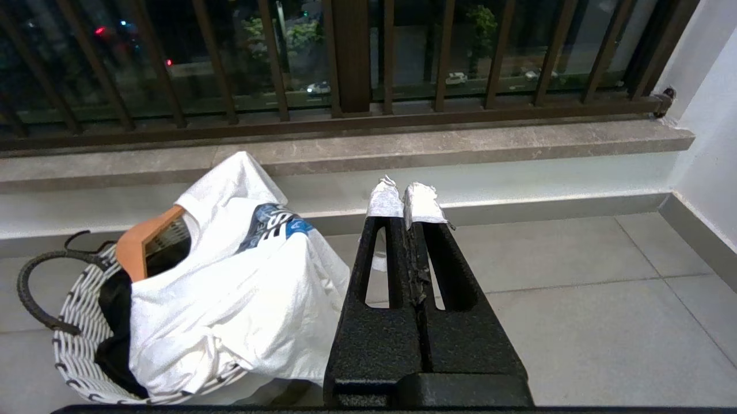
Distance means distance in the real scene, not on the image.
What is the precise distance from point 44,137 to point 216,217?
0.596 metres

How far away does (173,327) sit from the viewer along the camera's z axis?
50.4 centimetres

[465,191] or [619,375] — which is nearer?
[619,375]

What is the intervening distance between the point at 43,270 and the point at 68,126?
16.42 inches

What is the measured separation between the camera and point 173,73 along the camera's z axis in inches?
33.56

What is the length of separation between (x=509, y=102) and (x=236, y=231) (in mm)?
711

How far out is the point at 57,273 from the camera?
989 mm

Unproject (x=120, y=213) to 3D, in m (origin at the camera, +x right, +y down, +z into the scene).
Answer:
(-0.661, 0.022, 0.978)

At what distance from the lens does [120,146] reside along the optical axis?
0.918 meters

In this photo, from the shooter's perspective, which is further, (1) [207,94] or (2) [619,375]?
(1) [207,94]

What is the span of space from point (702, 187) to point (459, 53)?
28.10 inches

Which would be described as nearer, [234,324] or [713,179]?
[234,324]

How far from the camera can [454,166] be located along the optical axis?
3.072 ft

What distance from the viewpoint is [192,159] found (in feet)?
2.941

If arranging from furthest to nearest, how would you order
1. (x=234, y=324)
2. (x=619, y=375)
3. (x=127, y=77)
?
1. (x=127, y=77)
2. (x=619, y=375)
3. (x=234, y=324)

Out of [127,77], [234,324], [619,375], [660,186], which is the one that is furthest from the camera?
[660,186]

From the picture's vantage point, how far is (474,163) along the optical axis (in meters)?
0.906

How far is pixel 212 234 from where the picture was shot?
2.033 ft

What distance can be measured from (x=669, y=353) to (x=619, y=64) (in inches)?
26.94

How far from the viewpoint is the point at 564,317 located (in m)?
0.844

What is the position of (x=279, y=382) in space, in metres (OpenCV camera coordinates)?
(-0.147, 0.284, 0.596)

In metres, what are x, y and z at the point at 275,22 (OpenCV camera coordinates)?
(-0.206, -0.394, 0.804)

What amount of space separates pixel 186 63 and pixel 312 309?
2.164 feet
